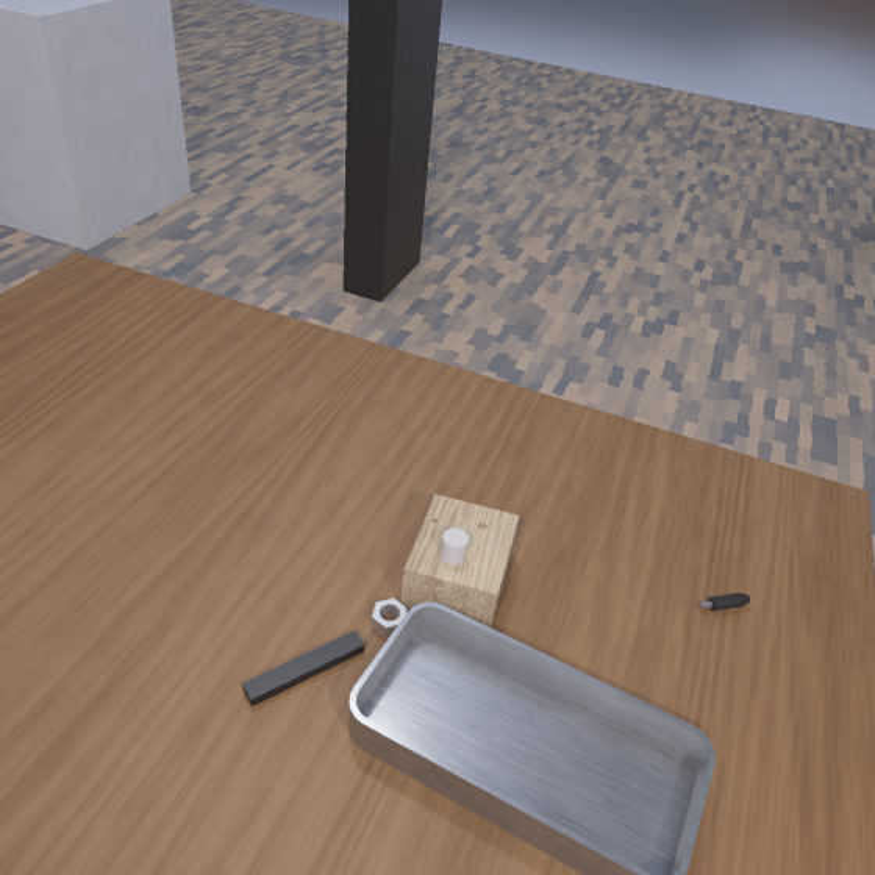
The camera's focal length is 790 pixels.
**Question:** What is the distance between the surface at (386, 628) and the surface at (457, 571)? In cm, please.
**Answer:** 7.1

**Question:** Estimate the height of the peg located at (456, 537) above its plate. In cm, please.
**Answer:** 2.1

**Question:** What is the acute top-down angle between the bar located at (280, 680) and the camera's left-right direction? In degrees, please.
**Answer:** 34

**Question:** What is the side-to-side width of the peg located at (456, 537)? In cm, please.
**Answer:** 2.1

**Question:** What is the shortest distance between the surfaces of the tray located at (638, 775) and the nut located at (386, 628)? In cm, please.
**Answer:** 0.5

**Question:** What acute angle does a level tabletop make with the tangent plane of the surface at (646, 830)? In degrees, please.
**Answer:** 0

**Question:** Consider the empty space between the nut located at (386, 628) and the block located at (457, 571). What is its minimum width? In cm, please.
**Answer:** 0.6

